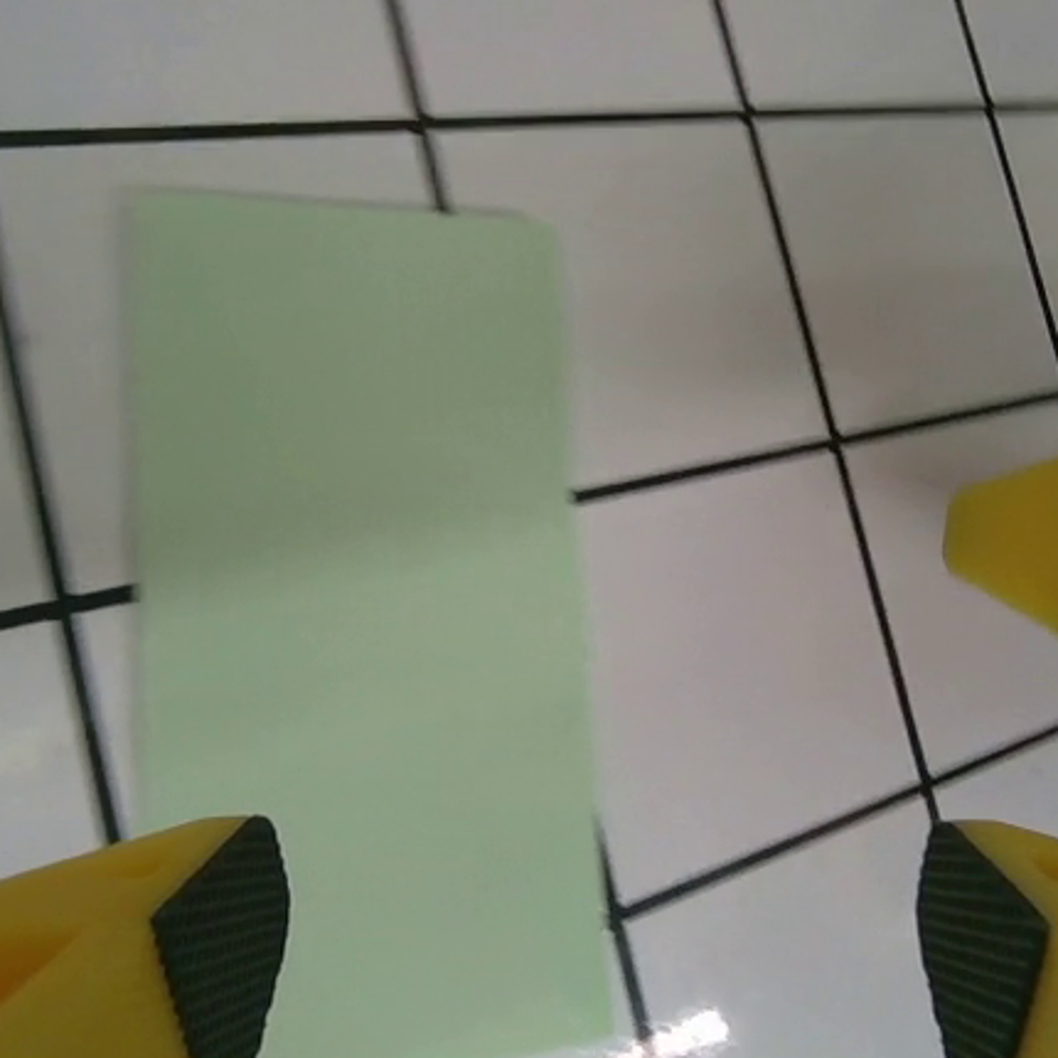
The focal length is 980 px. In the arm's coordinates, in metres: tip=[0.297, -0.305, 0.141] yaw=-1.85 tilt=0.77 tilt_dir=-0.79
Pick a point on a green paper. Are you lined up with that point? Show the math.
Green paper: at (365, 658)
Spot straight below the gripper: (344, 772)
Gap right in the picture ~ 0.003 m
Gap up in the picture ~ 0.025 m
Picture right, in the arm's axes = (cos(yaw), sin(yaw)) = (cos(-1.85), sin(-1.85)) = (-0.276, -0.961)
Picture up, in the arm's axes = (-sin(yaw), cos(yaw)) = (0.961, -0.276)
Move = gap right * picture right + gap up * picture up = 0.003 * (-0.276, -0.961) + 0.025 * (0.961, -0.276) = (0.023, -0.010) m
Target = tip + move = (0.297, -0.305) + (0.023, -0.010) = (0.320, -0.315) m
Length of the move = sqrt(0.023**2 + (-0.010)**2) = 0.025 m
Lined up (within 0.02 m)? 0.025 >= 0.02, so no
